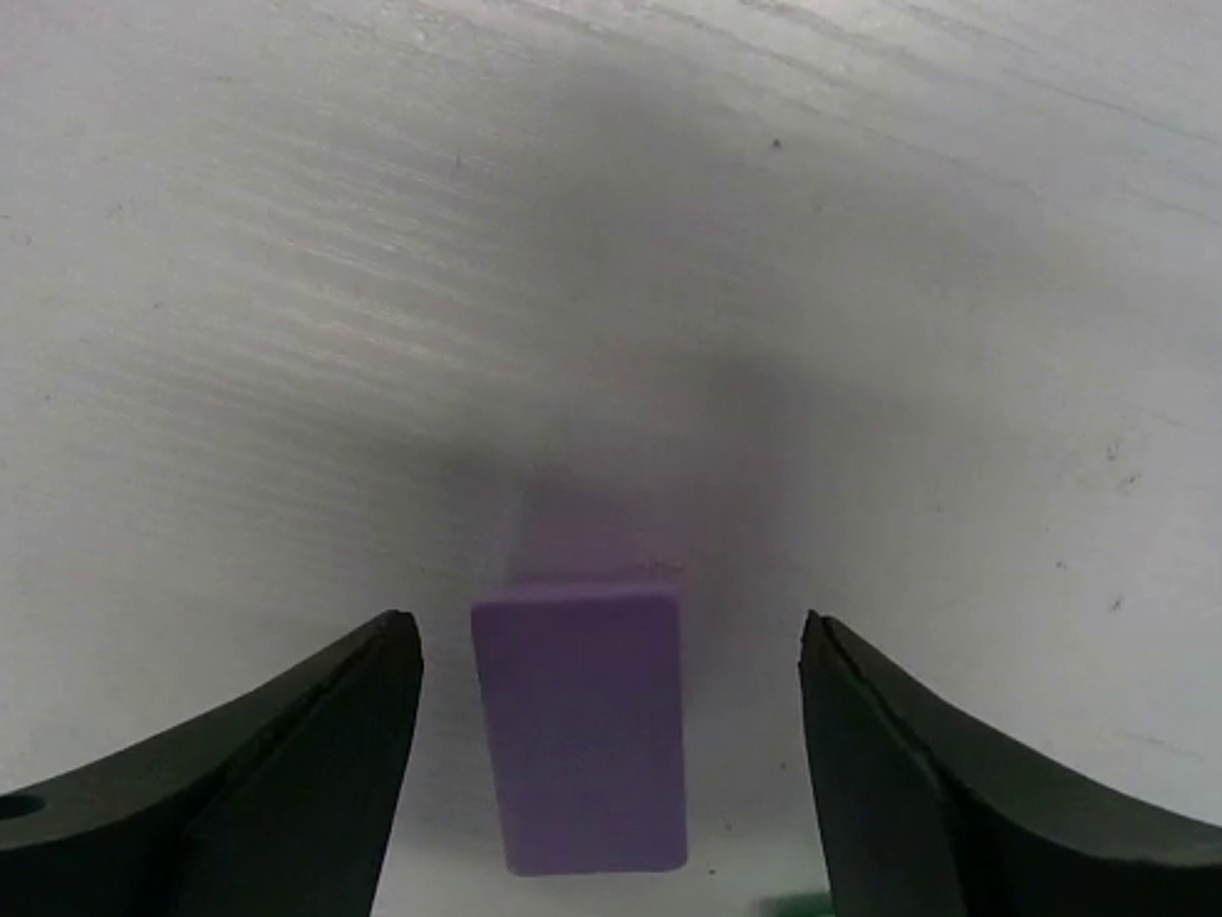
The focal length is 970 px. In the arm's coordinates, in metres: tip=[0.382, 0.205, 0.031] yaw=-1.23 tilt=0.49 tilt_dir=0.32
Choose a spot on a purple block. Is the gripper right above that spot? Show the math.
Purple block: pixel (581, 660)
Where the gripper would land: (609, 635)
Gap right in the image ≈ -0.004 m
Gap up in the image ≈ 0.000 m
Image right, in the arm's axes = (cos(yaw), sin(yaw)) = (cos(-1.23), sin(-1.23)) = (0.334, -0.942)
Image up, in the arm's axes = (-sin(yaw), cos(yaw)) = (0.942, 0.334)
Move = gap right × image right + gap up × image up = -0.004 × (0.334, -0.942) + 0.000 × (0.942, 0.334) = (-0.001, 0.004) m
Target = tip + move = (0.382, 0.205) + (-0.001, 0.004) = (0.381, 0.209) m
Length of the move = √((-0.001)² + 0.004²) = 0.004 m
Lined up (within 0.02 m)? 0.004 < 0.02, so yes
